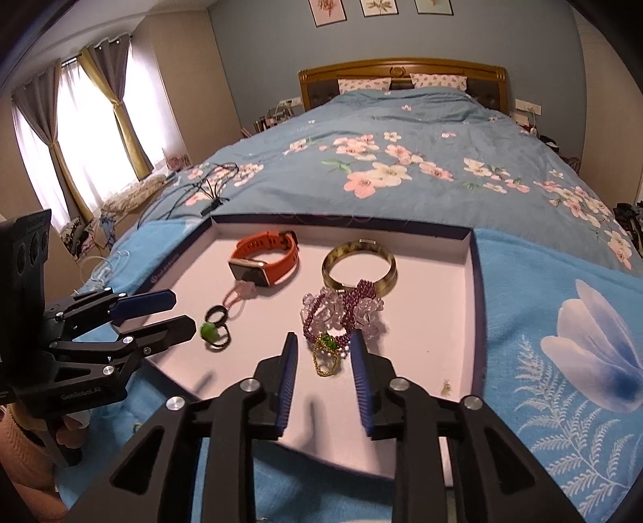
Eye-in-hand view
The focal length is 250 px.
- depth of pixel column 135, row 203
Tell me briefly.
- Roughly 1.567 m from the viewpoint.
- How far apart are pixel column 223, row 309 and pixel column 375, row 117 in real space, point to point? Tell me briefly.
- Looks like 1.134 m.
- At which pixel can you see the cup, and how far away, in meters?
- I don't see the cup anywhere in the frame.
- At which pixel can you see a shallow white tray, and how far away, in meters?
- column 434, row 330, 0.154 m
